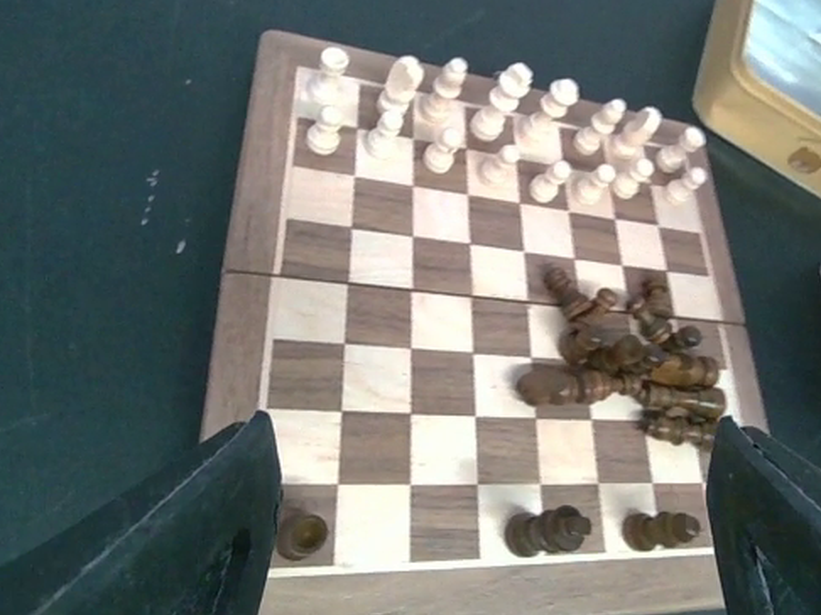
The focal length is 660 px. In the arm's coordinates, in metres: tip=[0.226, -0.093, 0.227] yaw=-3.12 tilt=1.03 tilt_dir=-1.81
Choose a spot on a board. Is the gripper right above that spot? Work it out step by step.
Board: at (386, 306)
Where the gripper would land: (308, 546)
Offset right in the image ≈ 0.024 m
Offset up in the image ≈ 0.105 m
Image right, in the arm's axes = (cos(yaw), sin(yaw)) = (cos(-3.12), sin(-3.12)) = (-1.000, -0.022)
Image up, in the arm's axes = (-sin(yaw), cos(yaw)) = (0.022, -1.000)
Move = offset right × image right + offset up × image up = 0.024 × (-1.000, -0.022) + 0.105 × (0.022, -1.000) = (-0.022, -0.106) m
Goal = tip + move = (0.226, -0.093) + (-0.022, -0.106) = (0.204, -0.199) m
Distance to move = √((-0.022)² + (-0.106)²) = 0.108 m
Lined up (within 0.02 m)? 0.108 ≥ 0.02, so no
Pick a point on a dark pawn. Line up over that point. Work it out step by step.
Dark pawn: at (554, 531)
Where the gripper would land: (308, 546)
Offset right in the image ≈ 0.088 m
Offset up in the image ≈ 0.008 m
Image right, in the arm's axes = (cos(yaw), sin(yaw)) = (cos(-3.12), sin(-3.12)) = (-1.000, -0.022)
Image up, in the arm's axes = (-sin(yaw), cos(yaw)) = (0.022, -1.000)
Move = offset right × image right + offset up × image up = 0.088 × (-1.000, -0.022) + 0.008 × (0.022, -1.000) = (-0.088, -0.010) m
Goal = tip + move = (0.226, -0.093) + (-0.088, -0.010) = (0.138, -0.103) m
Distance to move = √((-0.088)² + (-0.010)²) = 0.089 m
Already lined up (within 0.02 m)? 0.089 ≥ 0.02, so no
